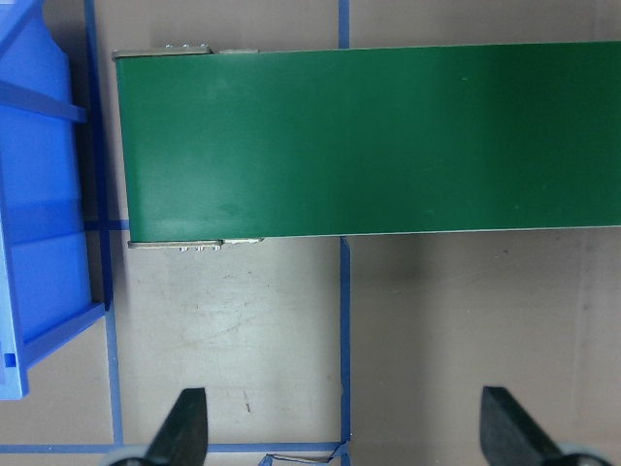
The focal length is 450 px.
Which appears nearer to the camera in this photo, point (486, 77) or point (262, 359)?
point (486, 77)

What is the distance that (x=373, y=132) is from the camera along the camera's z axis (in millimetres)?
370

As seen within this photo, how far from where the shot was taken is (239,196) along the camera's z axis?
0.376 metres

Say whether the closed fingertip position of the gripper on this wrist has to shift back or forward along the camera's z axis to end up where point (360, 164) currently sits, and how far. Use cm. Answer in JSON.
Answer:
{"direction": "forward", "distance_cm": 21.3}

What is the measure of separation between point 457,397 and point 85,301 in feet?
1.275

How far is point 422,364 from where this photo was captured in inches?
18.28

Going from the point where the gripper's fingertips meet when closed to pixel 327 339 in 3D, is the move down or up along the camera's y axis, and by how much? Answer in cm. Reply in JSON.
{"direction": "down", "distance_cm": 5.0}

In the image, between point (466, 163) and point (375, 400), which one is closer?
point (466, 163)

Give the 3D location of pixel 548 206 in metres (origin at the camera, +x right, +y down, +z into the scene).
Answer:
(0.197, -0.024, 0.377)

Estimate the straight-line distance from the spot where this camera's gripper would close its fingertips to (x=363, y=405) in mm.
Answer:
334

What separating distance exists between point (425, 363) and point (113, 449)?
0.341 meters

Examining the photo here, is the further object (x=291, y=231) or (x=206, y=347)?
(x=206, y=347)

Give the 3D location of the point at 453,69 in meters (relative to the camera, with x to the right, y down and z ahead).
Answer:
(0.114, -0.134, 0.365)

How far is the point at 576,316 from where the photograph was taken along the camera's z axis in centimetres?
45.8

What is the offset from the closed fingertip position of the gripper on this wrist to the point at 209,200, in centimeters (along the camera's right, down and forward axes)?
(-9.9, -8.6, 21.6)

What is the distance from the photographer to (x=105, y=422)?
18.58 inches

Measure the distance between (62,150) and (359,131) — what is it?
26.7 cm

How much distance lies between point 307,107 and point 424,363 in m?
0.283

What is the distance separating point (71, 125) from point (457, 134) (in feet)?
1.141

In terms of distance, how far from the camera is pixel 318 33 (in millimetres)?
425

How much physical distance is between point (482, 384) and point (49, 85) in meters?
0.499

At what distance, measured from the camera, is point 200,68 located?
36.3 cm

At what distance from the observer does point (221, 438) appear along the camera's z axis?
0.474 metres

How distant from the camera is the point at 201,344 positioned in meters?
0.462

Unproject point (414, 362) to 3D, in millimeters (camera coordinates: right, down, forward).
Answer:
(105, 132, 464)
